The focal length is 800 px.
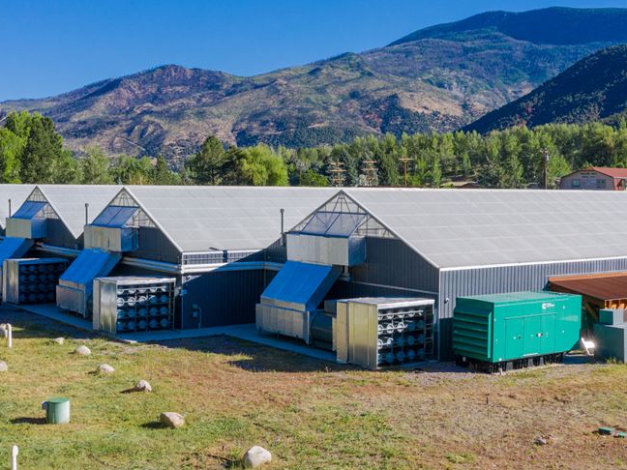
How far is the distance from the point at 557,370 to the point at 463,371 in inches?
124

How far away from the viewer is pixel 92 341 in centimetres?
3210

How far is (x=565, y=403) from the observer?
22061mm

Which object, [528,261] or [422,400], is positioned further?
[528,261]

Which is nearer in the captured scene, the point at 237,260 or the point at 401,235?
the point at 401,235

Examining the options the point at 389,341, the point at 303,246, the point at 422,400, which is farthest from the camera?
the point at 303,246

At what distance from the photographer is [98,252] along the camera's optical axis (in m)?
39.7

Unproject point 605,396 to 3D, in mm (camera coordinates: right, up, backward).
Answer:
(8276, -4597, -22682)

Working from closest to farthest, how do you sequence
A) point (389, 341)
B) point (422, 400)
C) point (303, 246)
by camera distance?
point (422, 400) → point (389, 341) → point (303, 246)

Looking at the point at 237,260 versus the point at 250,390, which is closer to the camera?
the point at 250,390

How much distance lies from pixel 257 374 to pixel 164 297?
10220mm

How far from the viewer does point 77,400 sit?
896 inches

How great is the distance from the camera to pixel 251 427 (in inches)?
782

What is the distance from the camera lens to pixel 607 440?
18643 mm

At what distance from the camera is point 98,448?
18244mm

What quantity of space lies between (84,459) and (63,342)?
14847 millimetres

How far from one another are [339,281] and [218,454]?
49.4 ft

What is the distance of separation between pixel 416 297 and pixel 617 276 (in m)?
10.2

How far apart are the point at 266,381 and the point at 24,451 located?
8540 millimetres

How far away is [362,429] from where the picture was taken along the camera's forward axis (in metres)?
19.7

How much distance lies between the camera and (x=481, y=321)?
26.0 m

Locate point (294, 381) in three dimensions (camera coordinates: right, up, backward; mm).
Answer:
(-582, -4544, -24915)

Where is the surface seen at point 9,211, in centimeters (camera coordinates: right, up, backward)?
(-1993, 155, -5267)
